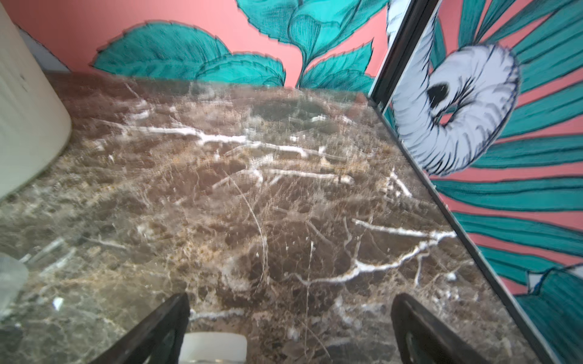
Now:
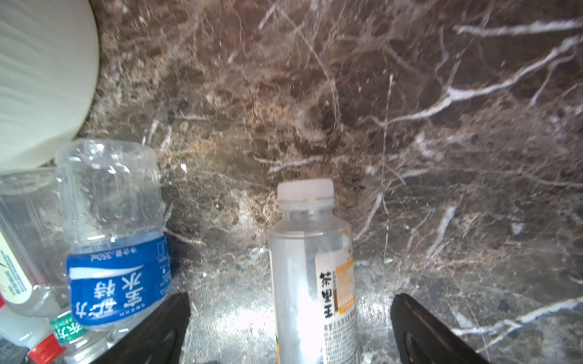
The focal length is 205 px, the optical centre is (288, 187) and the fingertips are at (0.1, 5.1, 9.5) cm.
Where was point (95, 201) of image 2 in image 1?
out of view
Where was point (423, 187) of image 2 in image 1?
[347, 361]
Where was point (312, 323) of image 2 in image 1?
out of view
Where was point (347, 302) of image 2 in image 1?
out of view
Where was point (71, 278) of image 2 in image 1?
out of view
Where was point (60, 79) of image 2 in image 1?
out of view
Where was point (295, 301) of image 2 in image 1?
out of view
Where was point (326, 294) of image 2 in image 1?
out of view
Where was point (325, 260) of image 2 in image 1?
out of view
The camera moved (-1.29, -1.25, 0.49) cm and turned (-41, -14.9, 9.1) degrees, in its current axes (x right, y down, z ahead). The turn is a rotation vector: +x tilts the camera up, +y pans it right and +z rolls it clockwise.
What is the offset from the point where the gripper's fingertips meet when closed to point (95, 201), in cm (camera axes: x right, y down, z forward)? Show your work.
In image 1: out of view, so can't triangulate
Depth ≈ 14.3 cm
Right of the camera = (x − centre x) × depth / focal length = (95 − 288) × 14.3 / 205 = -13.5 cm
Down from the camera = (y − centre y) × depth / focal length = (201 − 187) × 14.3 / 205 = 1.0 cm
Offset = (right, down, depth) − fingertips = (-13.5, 1.0, 14.3) − (0.1, 5.1, 9.5) = (-13.6, -4.1, 4.8) cm
Between the fingers? no
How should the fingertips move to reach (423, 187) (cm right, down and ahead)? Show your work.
In image 1: (347, 361)
Lens distortion: small
Without the rotation = (347, 361) rotated by (41, 14.9, -9.1) degrees = (402, 178)
Shift in x = 402 − 423 = -21 px
Pixels from centre = 402 − 288 = 114 px
Depth = (focal length × move right − pixels from centre × move ahead) / shift = (205 × (-1.29) − 114 × 0.49) / (-21) = (-264.45 − 55.86) / (-21) = -320.31 / (-21) = 15.3 cm
Right of the camera = (x − centre x) × depth / focal length = (423 − 288) × 15.3 / 205 = 10.1 cm
Down from the camera = (y − centre y) × depth / focal length = (187 − 187) × 15.3 / 205 = 0.0 cm
Offset = (right, down, depth) − fingertips = (10.1, 0.0, 15.3) − (0.1, 5.1, 9.5) = (10.0, -5.1, 5.8) cm
Between the fingers? no
